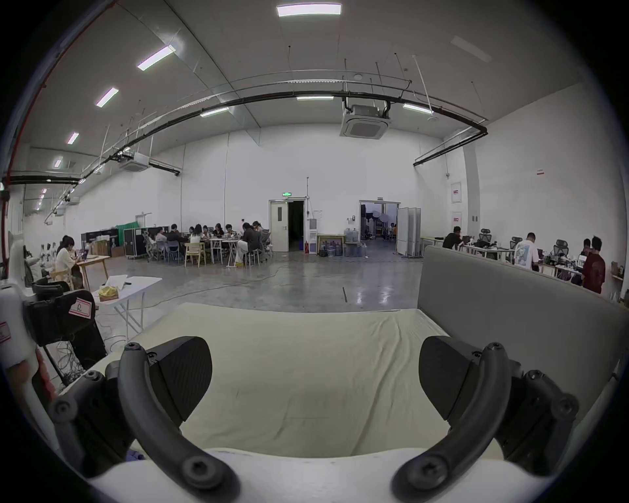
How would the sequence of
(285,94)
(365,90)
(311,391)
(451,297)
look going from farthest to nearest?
(365,90) > (285,94) > (451,297) > (311,391)

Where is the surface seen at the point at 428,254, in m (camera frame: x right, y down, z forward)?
(0.826, 0.022, 1.187)

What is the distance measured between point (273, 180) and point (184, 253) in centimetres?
425.7

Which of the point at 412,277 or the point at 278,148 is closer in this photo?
the point at 412,277

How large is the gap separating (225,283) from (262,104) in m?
5.825

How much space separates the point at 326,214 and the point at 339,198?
812 mm

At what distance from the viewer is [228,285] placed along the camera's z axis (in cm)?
335.7

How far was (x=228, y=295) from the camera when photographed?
2.864 meters

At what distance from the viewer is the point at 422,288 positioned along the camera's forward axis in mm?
1259

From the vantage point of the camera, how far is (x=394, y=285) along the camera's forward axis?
3.472m

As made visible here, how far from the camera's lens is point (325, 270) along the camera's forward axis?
4816mm

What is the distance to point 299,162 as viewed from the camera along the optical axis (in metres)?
6.757

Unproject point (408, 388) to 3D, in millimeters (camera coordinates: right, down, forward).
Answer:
(386, 561, 569)

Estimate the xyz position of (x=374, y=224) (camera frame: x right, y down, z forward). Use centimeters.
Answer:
(269.2, -121.0, 798.8)

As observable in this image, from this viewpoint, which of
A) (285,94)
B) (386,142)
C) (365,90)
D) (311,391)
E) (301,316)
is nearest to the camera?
(311,391)

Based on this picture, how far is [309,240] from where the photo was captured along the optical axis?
710.1cm

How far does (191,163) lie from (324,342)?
9.245 metres

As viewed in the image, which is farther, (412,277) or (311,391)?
(412,277)

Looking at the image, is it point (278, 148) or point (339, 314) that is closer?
point (339, 314)

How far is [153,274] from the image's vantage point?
3.700 meters

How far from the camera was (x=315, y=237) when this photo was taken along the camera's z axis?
23.175 feet

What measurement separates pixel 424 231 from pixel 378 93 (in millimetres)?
5631

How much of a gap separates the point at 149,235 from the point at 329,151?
24.997ft
